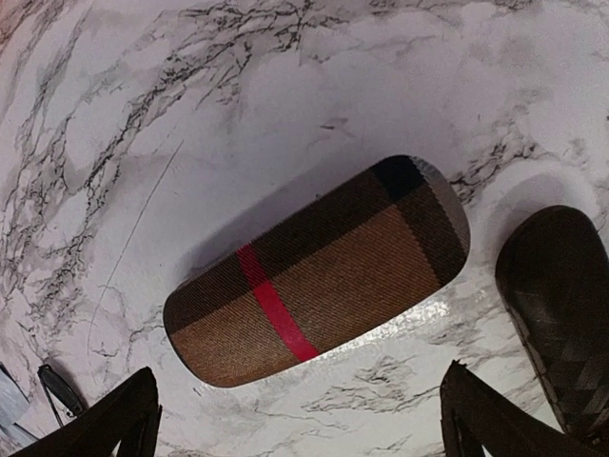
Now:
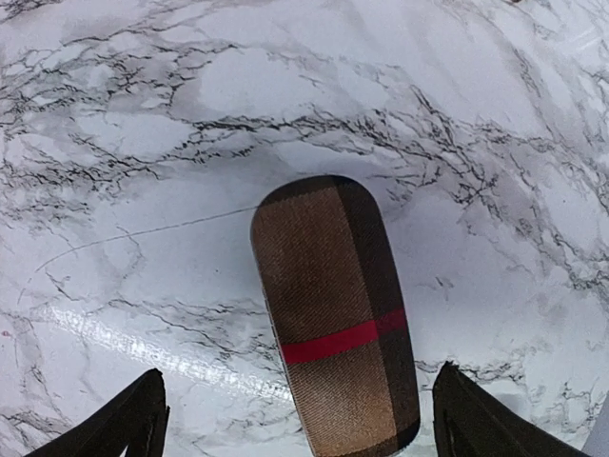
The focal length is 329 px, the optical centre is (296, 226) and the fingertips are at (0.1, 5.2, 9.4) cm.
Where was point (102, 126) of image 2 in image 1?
[50, 235]
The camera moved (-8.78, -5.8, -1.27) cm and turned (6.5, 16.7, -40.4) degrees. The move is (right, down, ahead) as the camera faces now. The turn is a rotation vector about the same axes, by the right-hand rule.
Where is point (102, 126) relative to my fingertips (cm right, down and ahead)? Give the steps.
In image 1: (50, 235)
Lens distortion: too large to triangulate
Depth: about 16.1 cm
Right of the camera: about -11.2 cm
Down from the camera: about -5.8 cm
From the fingertips = (right, down, depth) - fingertips = (-11.2, -5.8, 16.1) - (0.1, 5.2, 9.4) = (-11.3, -11.0, 6.7) cm
Between the fingers? no
